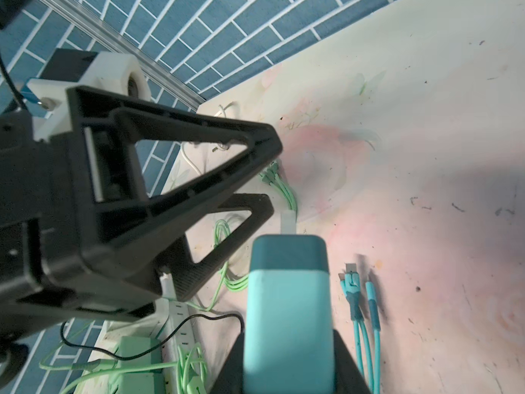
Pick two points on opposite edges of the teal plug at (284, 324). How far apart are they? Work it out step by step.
Real size: about 2.6 cm
Edge pixels: (245, 324), (332, 324)
Size in the image = 332 - 245 = 87 px
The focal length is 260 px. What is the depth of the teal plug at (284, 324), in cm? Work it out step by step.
Depth = focal length * real size / size in the image = 260 * 2.6 / 87 = 7.8 cm
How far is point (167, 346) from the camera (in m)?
0.30
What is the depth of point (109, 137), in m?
0.10
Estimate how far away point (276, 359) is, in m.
0.07
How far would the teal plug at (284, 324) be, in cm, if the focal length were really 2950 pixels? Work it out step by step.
Depth = focal length * real size / size in the image = 2950 * 2.6 / 87 = 88.2 cm
